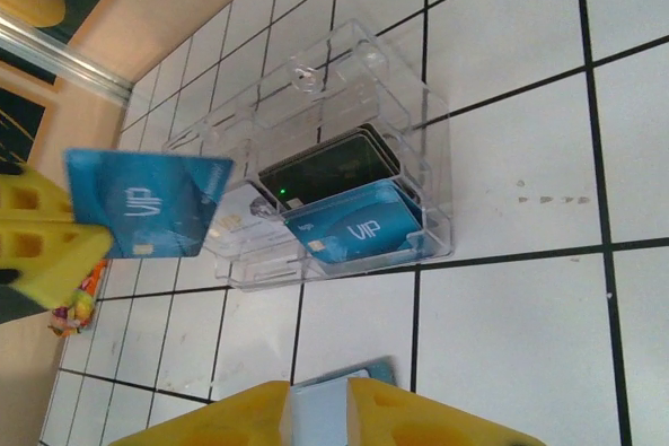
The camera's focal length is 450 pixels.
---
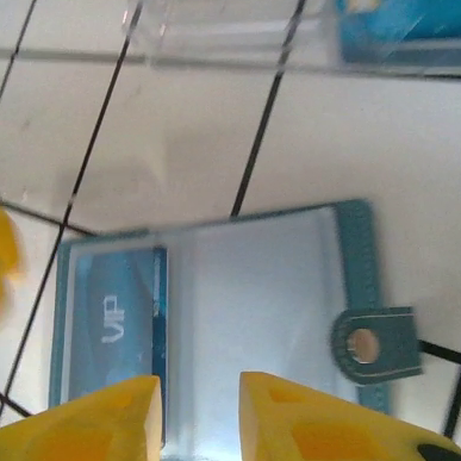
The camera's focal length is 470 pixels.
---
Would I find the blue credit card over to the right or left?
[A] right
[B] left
B
